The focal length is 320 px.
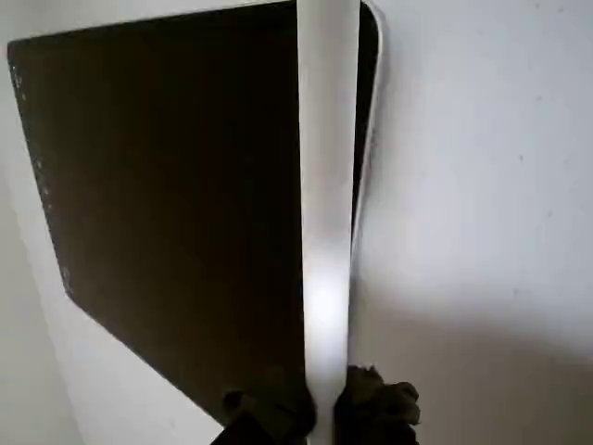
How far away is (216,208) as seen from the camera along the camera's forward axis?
137mm

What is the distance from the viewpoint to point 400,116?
0.355 feet

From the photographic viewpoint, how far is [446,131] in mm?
102

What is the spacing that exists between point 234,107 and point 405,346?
11.8 centimetres

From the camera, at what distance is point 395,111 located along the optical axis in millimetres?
109

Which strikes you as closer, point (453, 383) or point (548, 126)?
point (548, 126)

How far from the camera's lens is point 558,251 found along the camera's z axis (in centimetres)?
9.5

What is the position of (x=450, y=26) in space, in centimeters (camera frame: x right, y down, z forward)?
(5.2, -6.3, 9.3)

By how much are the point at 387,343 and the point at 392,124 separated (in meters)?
0.09

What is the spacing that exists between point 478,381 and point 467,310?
1.21 inches

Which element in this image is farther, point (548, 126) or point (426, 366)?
point (426, 366)

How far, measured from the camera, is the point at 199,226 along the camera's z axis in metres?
0.15

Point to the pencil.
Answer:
(327, 184)

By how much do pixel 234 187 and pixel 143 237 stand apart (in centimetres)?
8.3

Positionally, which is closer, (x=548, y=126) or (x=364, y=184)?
(x=548, y=126)

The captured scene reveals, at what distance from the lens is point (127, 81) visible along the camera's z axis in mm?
149

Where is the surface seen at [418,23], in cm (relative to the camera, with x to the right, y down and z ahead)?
(4.4, -6.6, 9.7)

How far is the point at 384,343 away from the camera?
0.467 ft
